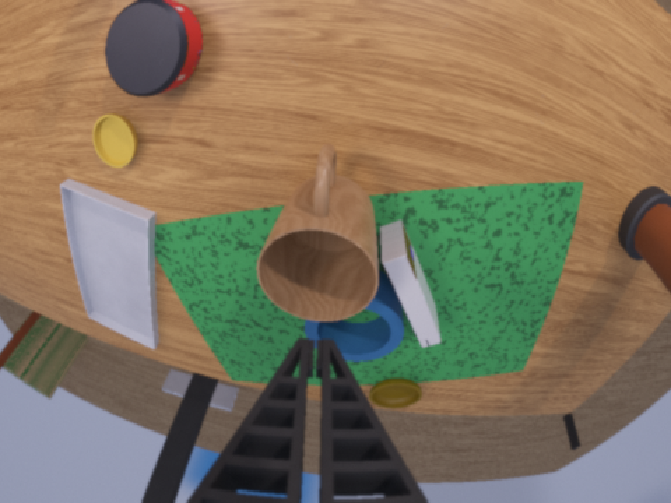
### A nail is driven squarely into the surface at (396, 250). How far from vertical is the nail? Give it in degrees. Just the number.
89

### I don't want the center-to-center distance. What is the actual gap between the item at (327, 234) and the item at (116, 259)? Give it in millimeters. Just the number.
152

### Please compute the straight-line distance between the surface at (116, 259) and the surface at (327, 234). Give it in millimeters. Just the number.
292

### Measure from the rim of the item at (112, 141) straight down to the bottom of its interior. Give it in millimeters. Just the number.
8

